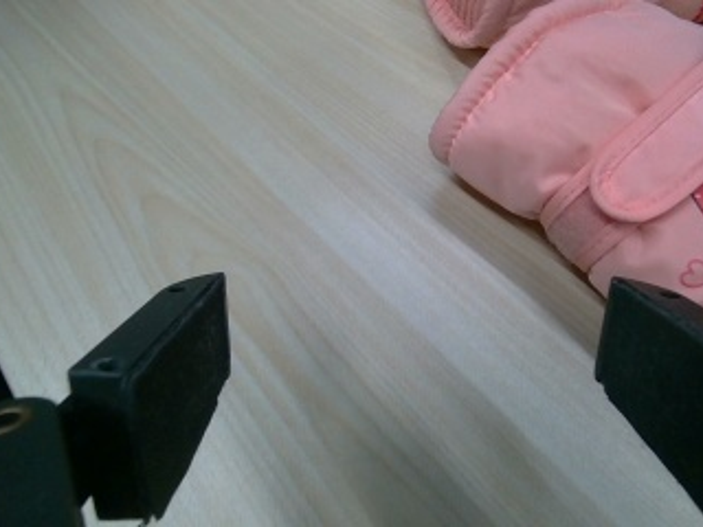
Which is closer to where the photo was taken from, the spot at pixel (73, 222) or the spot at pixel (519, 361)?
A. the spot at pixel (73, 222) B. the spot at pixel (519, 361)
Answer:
B. the spot at pixel (519, 361)
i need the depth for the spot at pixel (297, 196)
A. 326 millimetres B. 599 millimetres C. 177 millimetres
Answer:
C. 177 millimetres
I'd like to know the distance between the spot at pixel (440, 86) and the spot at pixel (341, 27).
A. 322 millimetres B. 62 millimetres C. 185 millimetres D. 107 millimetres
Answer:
B. 62 millimetres
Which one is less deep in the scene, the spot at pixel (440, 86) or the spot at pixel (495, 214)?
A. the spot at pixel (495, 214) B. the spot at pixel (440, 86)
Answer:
A. the spot at pixel (495, 214)
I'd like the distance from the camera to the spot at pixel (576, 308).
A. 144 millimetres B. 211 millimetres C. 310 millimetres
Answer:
A. 144 millimetres
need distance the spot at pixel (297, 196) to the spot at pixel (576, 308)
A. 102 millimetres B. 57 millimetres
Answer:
A. 102 millimetres
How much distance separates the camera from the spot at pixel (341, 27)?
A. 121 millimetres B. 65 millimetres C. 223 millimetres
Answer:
C. 223 millimetres
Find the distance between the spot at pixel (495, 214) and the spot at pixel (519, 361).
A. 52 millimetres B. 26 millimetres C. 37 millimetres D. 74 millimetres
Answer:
A. 52 millimetres
